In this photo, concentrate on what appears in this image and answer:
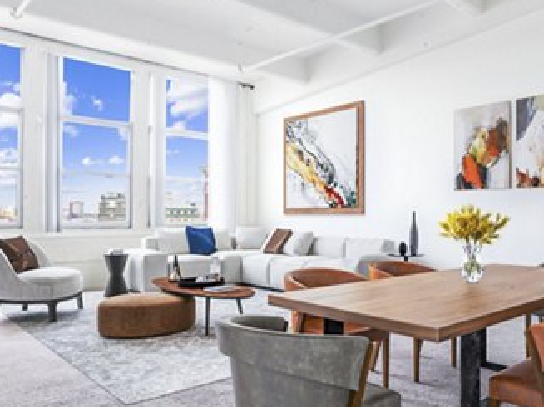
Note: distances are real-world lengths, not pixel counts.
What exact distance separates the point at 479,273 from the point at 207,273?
478 centimetres

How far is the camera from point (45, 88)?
7.13m

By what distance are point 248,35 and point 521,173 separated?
4242mm

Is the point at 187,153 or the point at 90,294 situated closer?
the point at 90,294

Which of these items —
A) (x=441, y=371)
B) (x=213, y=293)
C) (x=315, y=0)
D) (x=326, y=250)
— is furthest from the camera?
(x=326, y=250)

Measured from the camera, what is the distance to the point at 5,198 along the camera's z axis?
7000 mm

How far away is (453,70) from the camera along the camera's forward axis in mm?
6113

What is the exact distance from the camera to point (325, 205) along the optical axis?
7.77m

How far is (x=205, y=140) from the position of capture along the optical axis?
8.90m

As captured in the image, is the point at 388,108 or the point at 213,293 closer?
the point at 213,293

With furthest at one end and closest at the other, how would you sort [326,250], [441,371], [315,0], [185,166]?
[185,166], [326,250], [315,0], [441,371]

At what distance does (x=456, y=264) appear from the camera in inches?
239

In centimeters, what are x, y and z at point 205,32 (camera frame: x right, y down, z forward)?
(-95, -248, 711)

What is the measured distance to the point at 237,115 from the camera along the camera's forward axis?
8.89 metres

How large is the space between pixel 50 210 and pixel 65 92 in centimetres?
178

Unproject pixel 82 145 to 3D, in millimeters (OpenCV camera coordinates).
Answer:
(-2876, -894, 7632)

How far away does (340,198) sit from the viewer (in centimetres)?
755

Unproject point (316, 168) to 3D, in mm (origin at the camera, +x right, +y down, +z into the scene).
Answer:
(737, -568, 7912)

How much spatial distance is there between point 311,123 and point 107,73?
3.33 m

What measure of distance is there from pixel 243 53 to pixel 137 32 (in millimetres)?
1840

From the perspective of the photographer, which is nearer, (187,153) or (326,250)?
(326,250)

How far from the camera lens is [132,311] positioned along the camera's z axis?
4.45 m

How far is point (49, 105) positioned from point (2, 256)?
286 cm
